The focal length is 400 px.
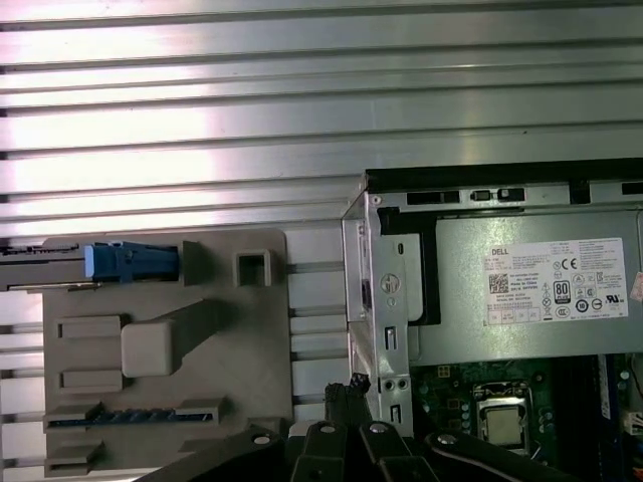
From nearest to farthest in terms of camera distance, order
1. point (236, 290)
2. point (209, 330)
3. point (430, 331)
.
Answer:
point (430, 331)
point (209, 330)
point (236, 290)

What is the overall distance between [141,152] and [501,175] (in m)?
0.310

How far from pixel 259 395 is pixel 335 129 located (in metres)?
0.252

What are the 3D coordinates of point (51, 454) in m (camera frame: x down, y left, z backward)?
(0.177, 0.229, -0.333)

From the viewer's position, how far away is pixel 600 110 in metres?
0.375

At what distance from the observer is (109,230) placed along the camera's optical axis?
362mm

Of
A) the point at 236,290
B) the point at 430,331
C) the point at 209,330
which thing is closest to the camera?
the point at 430,331

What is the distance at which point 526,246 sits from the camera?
0.685 feet

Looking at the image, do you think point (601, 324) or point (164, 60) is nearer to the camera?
point (601, 324)

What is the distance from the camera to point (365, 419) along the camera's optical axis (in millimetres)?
138

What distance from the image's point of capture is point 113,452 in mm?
348

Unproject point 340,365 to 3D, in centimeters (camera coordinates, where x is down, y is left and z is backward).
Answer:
(10.9, -1.7, -36.1)

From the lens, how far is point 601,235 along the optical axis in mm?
210

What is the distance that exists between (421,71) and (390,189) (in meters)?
0.230

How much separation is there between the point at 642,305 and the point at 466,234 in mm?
102

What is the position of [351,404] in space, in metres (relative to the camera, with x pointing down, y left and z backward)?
(0.060, -0.011, -0.150)

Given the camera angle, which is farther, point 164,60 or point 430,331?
point 164,60

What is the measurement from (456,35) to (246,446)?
1.305 ft

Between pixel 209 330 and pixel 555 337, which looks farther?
pixel 209 330

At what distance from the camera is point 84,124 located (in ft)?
1.193

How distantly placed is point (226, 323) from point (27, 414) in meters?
0.198

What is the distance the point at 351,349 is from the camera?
13.84 inches

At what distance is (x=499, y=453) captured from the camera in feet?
0.338
